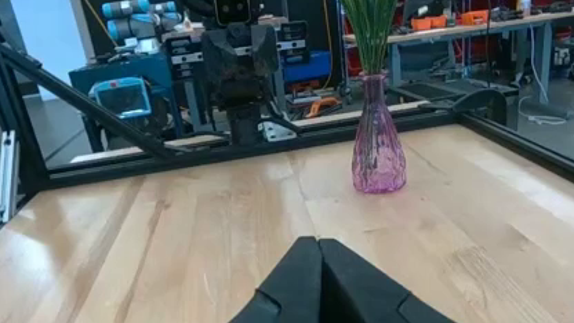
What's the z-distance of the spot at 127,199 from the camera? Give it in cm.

65.4 centimetres

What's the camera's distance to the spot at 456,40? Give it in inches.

143.3 inches

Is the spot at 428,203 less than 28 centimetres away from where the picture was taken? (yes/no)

no

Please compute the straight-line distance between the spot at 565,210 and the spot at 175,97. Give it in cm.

255.1 centimetres

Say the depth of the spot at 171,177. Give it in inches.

28.4 inches

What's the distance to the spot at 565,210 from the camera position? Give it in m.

0.460 metres

